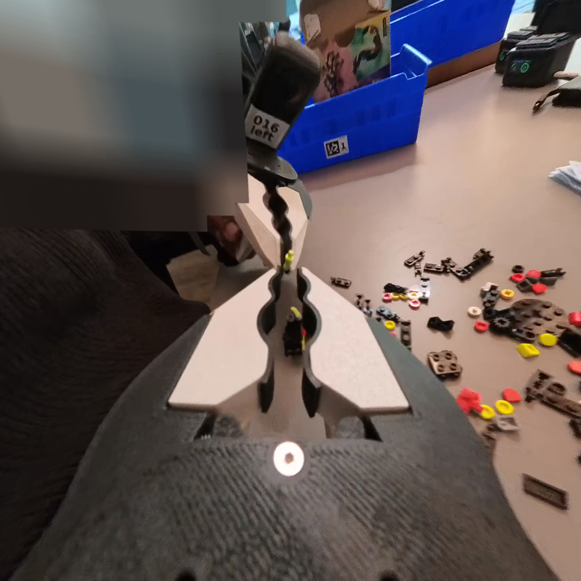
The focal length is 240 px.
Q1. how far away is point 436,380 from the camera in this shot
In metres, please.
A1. Around 0.071 m

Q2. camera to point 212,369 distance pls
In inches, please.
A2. Around 2.9 in

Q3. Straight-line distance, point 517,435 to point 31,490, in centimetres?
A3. Around 27.5 cm

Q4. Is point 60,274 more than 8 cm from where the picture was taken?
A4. Yes

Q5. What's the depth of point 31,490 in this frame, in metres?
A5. Around 0.132 m

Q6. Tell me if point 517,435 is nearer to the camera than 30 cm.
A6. Yes

